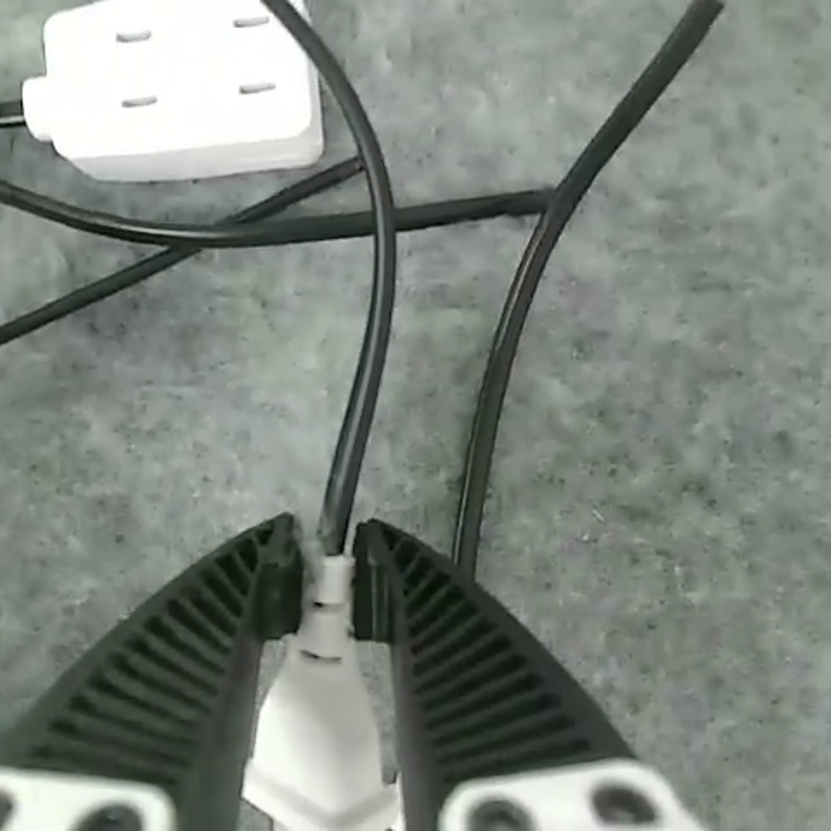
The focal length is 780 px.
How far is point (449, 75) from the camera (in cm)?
16.2
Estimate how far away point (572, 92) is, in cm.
16.2
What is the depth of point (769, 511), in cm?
16.3
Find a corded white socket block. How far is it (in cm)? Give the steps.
Pixel: (160, 90)
Edges: (23, 90), (319, 90)
Size in pixels = 319 - 23 = 296 px
Physical size ~ 5.7 cm
Distance = focal length * physical size / size in pixels = 780 * 5.7 / 296 = 15.0 cm
